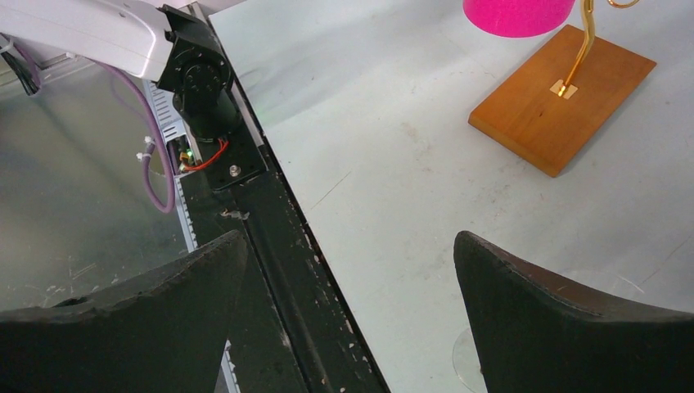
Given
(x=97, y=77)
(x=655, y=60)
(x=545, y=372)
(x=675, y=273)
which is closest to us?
(x=545, y=372)

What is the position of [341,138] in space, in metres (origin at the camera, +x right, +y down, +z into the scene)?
(-0.011, -0.075, 0.452)

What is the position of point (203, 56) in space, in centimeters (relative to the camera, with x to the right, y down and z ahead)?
(-15.0, -14.3, 35.7)

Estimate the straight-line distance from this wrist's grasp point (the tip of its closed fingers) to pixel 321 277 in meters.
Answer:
0.231

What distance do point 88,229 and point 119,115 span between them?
0.186 meters

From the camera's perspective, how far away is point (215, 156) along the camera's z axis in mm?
442

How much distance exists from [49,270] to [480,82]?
1.910 feet

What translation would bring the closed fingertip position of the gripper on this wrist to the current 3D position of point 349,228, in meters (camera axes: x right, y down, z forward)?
(0.001, 0.017, 0.243)

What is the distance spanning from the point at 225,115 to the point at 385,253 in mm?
257

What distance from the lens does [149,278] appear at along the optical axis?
0.094m

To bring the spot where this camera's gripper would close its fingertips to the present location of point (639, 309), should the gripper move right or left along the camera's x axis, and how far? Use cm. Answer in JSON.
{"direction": "right", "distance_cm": 5.7}

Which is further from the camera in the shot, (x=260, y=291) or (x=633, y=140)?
(x=633, y=140)

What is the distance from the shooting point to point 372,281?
1.192ft

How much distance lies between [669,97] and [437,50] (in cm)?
29.1

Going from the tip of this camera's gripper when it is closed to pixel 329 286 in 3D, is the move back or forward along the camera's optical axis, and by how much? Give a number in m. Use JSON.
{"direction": "forward", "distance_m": 0.215}

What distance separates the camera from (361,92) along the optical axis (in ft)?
1.591

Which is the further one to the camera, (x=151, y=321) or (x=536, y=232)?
(x=536, y=232)

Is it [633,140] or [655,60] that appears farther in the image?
[655,60]

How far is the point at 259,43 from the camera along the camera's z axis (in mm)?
556

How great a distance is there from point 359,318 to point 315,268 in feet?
0.228

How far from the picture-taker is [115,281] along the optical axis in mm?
390

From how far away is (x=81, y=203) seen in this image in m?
0.447

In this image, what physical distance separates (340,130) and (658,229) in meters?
0.364

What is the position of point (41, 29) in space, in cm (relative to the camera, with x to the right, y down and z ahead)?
(-25.2, -13.6, 28.5)

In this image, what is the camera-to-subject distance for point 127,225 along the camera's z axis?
0.424m

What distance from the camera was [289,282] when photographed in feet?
1.212

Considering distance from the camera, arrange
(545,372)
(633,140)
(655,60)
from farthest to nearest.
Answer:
(655,60), (633,140), (545,372)
